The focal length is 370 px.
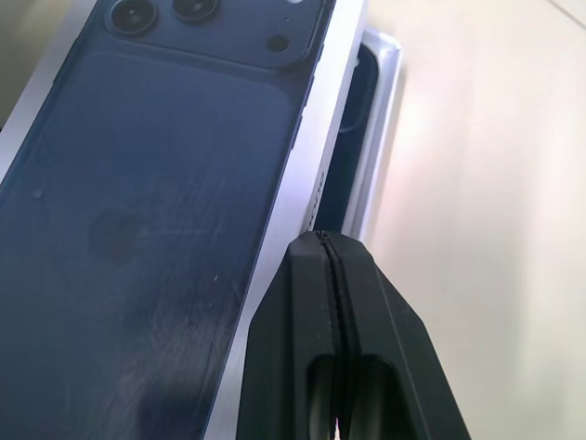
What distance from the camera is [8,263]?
0.093m

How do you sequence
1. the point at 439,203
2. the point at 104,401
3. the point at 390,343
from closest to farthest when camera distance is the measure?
1. the point at 390,343
2. the point at 104,401
3. the point at 439,203

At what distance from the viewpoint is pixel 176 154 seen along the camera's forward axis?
102 millimetres

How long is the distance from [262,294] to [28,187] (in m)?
0.071

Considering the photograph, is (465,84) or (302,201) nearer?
(302,201)

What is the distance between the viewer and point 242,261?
0.308 ft

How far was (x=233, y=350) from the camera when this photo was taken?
0.087 metres

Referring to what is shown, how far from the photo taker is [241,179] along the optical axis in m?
0.101

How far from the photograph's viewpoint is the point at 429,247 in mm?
160

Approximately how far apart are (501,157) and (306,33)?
119mm

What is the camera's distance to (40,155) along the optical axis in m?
0.101

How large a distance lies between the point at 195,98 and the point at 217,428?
8.8 cm

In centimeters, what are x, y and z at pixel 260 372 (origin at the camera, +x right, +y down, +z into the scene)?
(-0.5, 2.4, 5.7)

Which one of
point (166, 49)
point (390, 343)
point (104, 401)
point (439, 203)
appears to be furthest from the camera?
point (439, 203)

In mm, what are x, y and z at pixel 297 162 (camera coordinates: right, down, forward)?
(1, -16, 103)

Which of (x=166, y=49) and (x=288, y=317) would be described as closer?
(x=288, y=317)

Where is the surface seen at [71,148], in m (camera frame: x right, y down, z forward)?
(-0.063, -0.020, 0.103)

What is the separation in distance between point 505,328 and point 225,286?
12.9 centimetres

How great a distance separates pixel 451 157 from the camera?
173mm

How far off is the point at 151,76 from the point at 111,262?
0.187 feet

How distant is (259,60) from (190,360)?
88mm

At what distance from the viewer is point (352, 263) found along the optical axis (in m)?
0.074

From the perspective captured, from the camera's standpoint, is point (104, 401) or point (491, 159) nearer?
point (104, 401)
